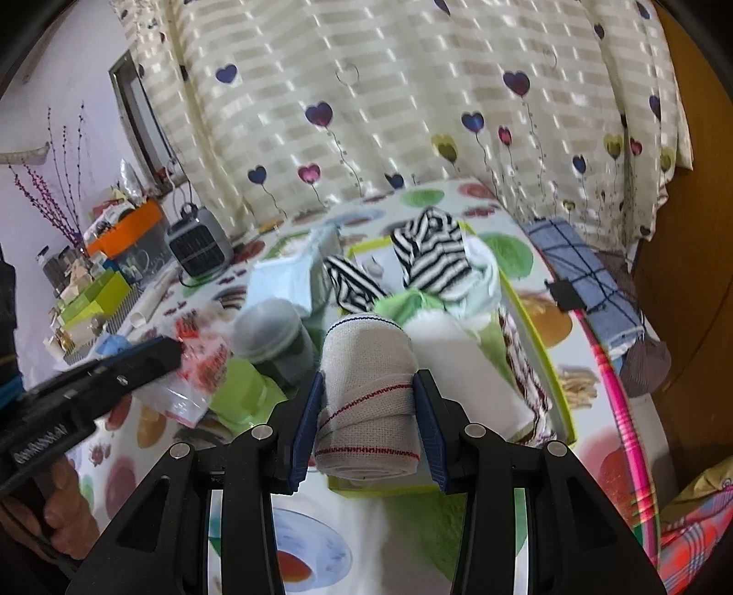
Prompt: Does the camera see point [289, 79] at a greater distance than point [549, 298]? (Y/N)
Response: Y

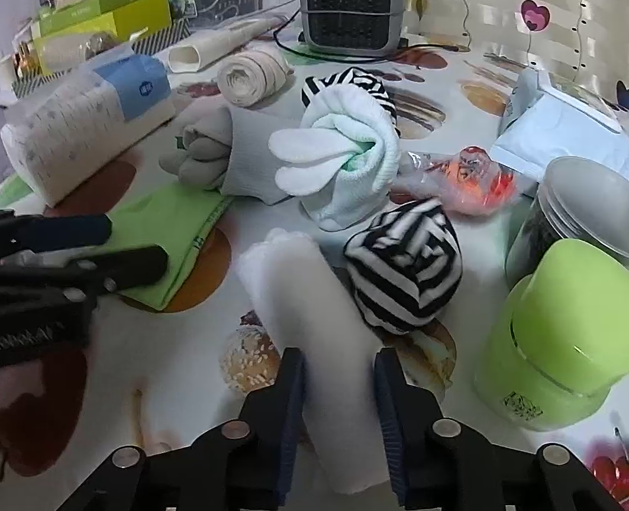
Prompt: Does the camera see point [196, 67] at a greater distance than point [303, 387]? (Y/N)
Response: Y

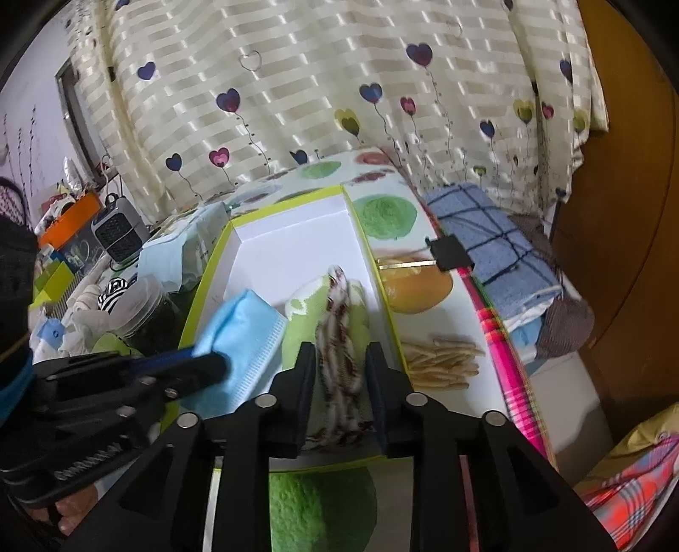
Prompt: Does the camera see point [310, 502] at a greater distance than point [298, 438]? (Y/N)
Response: Y

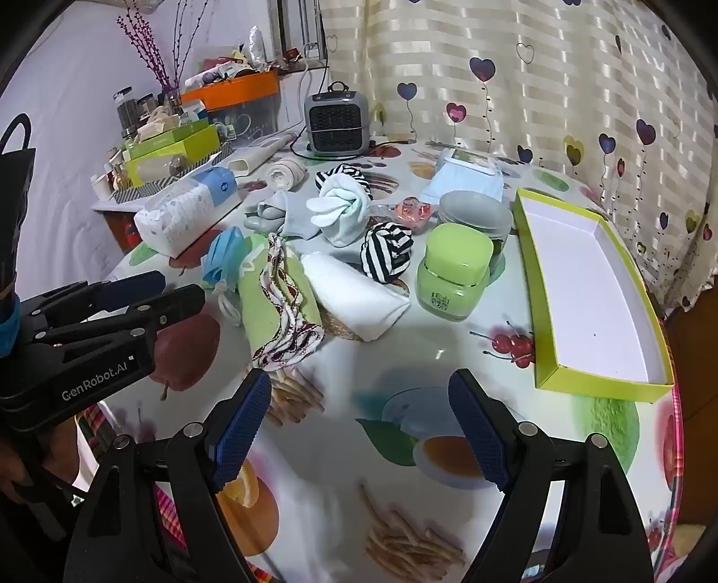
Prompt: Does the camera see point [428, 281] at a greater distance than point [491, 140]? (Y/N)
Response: N

